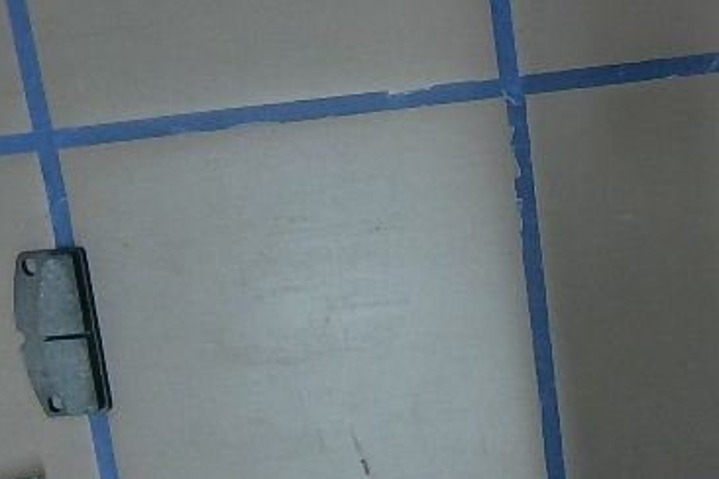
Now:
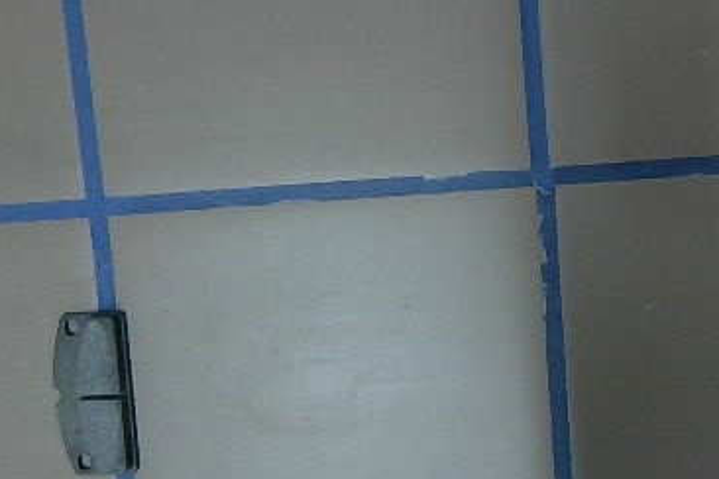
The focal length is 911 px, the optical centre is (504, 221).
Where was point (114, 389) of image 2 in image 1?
[79, 328]
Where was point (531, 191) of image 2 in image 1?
[501, 102]
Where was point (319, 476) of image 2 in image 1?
[297, 406]
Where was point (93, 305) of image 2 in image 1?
[50, 242]
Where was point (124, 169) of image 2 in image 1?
[71, 99]
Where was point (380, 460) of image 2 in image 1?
[359, 388]
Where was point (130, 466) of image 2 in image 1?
[102, 405]
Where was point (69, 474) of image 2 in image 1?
[40, 416]
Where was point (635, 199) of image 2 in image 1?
[610, 105]
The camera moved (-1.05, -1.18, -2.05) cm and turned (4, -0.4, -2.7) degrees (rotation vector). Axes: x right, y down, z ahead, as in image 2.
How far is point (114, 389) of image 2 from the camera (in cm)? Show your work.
Same point in image 1: (79, 328)
Lens distortion: small
With the camera's turn undone = (79, 328) rotated by (-4, 0.4, 2.7) degrees = (76, 372)
Parallax in x = 76 - 114 = -38 px
Pixels from centre = 76 - 504 = -428 px
Depth = (focal length × move right - pixels from centre × move ahead) / parallax = (911 × (-1.05) - (-428) × (-2.05)) / (-38) = (-956.55 - 877.4) / (-38) = -1833.95 / (-38) = 48.3 cm
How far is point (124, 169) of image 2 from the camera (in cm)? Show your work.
Same point in image 1: (71, 99)
Lens distortion: small
With the camera's turn undone = (71, 99) rotated by (-4, 0.4, 2.7) degrees = (87, 144)
Parallax in x = 87 - 124 = -37 px
Pixels from centre = 87 - 504 = -417 px
Depth = (focal length × move right - pixels from centre × move ahead) / parallax = (911 × (-1.05) - (-417) × (-2.05)) / (-37) = (-956.55 - 854.85) / (-37) = -1811.4 / (-37) = 49.0 cm
